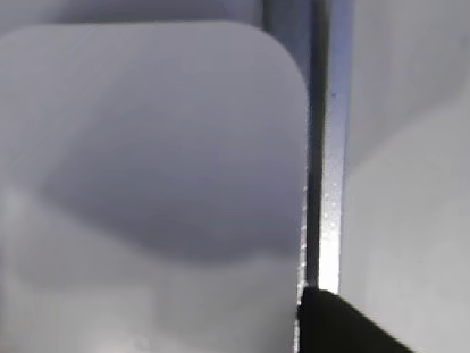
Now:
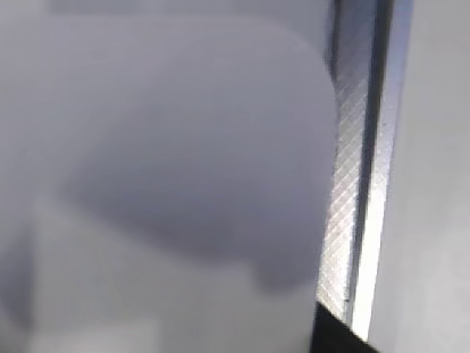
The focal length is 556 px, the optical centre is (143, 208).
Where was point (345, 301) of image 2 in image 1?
hidden
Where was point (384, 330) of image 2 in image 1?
out of view
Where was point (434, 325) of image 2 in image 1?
out of view
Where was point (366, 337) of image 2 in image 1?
out of view
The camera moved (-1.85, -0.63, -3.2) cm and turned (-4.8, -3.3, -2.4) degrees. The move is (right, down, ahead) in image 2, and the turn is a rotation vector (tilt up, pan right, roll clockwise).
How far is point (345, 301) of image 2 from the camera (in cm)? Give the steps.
Same point in image 1: hidden, so can't triangulate
Estimated depth: about 18.5 cm
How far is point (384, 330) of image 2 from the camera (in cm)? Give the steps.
Same point in image 1: out of view, so can't triangulate
Estimated depth: about 19.5 cm
